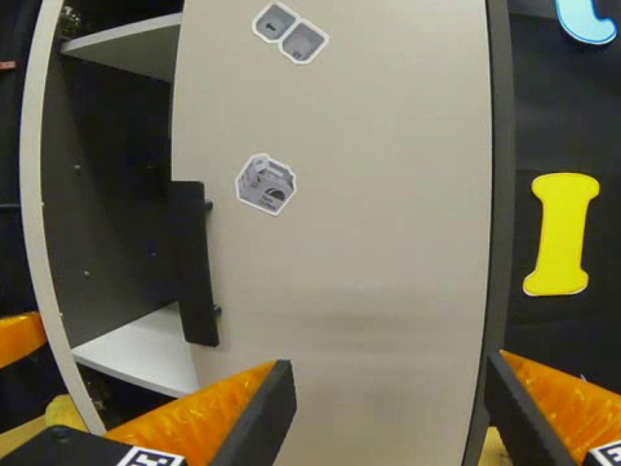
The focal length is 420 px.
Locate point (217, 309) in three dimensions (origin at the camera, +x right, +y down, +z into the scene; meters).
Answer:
(-0.079, 0.074, 0.339)

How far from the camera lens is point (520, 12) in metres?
0.723

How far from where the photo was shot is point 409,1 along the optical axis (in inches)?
10.01

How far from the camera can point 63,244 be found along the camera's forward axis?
0.476m

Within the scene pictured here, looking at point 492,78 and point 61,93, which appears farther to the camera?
point 61,93

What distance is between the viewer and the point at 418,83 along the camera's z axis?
266 mm

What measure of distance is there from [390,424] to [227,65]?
36.9 cm

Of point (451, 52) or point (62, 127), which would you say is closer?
point (451, 52)

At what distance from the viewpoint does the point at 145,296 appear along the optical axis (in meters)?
0.666

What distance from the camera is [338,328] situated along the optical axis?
0.320 m

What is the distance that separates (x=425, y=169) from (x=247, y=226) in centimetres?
14.3

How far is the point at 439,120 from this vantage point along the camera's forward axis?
0.879 feet

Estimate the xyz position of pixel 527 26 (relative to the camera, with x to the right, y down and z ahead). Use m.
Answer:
(0.479, -0.520, 0.728)

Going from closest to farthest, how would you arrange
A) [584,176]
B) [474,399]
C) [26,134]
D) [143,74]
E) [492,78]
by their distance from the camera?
[492,78]
[474,399]
[26,134]
[143,74]
[584,176]

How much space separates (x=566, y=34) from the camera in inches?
27.82

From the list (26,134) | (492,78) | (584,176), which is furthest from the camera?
(584,176)

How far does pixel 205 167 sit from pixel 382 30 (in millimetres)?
181

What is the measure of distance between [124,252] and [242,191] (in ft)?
1.267

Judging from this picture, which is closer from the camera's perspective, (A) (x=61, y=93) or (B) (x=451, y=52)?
(B) (x=451, y=52)

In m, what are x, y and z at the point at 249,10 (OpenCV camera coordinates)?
(-0.056, -0.198, 0.287)

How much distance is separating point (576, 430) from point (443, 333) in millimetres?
223

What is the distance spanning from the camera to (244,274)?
0.330m

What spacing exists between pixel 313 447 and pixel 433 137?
33.9 centimetres
